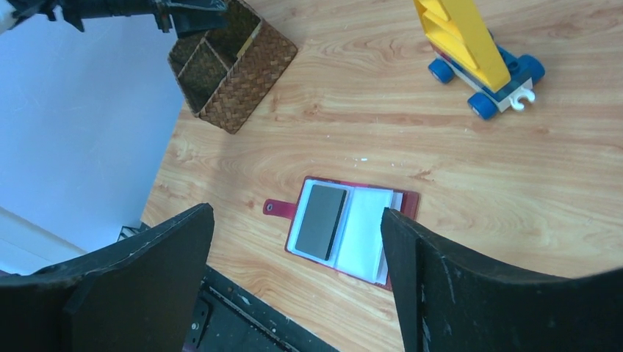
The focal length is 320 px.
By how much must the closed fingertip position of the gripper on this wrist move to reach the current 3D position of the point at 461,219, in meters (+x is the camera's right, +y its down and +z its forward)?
(0.150, 0.025, 0.146)

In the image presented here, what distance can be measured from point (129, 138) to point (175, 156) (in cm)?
13.0

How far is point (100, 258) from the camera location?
0.08 meters

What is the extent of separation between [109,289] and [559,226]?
0.996 ft

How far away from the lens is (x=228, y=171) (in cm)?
54.4

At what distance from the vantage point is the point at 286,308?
0.39 metres

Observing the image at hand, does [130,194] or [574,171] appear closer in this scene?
[574,171]

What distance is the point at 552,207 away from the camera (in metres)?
0.26

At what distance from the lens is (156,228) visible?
0.360 ft

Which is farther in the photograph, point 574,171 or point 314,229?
point 314,229

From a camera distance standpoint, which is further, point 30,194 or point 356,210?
point 30,194

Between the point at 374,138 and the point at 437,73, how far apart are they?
0.10 meters

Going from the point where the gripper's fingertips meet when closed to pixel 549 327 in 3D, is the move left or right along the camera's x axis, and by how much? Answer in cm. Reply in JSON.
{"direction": "right", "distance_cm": 4.4}

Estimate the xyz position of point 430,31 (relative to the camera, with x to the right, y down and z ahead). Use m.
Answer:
(0.115, -0.134, 0.292)

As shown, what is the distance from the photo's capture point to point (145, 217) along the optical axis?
689 mm

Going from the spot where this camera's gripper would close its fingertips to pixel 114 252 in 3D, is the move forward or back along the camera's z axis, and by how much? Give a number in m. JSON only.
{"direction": "back", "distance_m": 0.061}

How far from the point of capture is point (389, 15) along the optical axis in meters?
0.42

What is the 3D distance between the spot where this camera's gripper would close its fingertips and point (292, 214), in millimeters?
276

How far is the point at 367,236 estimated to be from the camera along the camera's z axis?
0.33 m

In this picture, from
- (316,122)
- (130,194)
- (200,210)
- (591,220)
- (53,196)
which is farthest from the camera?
(130,194)

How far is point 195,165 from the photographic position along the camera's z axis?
61.9 cm

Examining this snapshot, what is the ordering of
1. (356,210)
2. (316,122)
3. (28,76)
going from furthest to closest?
(28,76)
(316,122)
(356,210)

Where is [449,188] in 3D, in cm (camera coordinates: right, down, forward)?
(14.0, 1.4, 31.0)

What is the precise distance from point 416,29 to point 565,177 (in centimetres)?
23.7

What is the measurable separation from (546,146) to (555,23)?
0.405 ft

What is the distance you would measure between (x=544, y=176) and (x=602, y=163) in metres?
0.04

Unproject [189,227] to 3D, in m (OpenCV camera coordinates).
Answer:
(-0.045, 0.020, 0.120)
